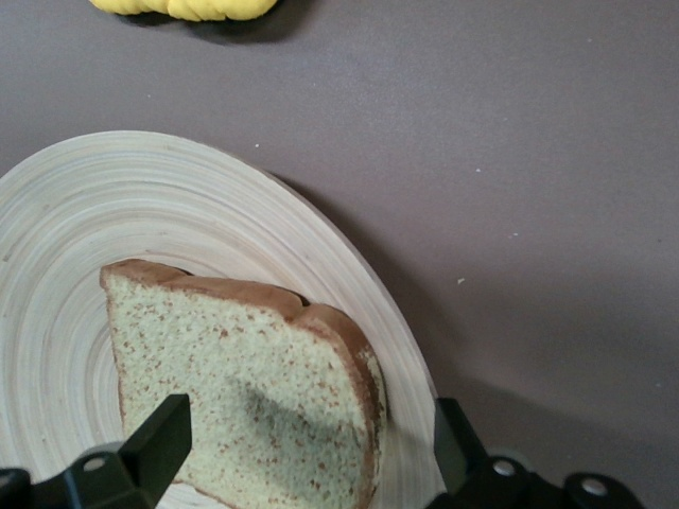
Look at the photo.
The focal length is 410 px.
The plate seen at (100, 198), the bread seen at (279, 373): which is nearer to the fingertips?
(A) the bread
(B) the plate

(A)

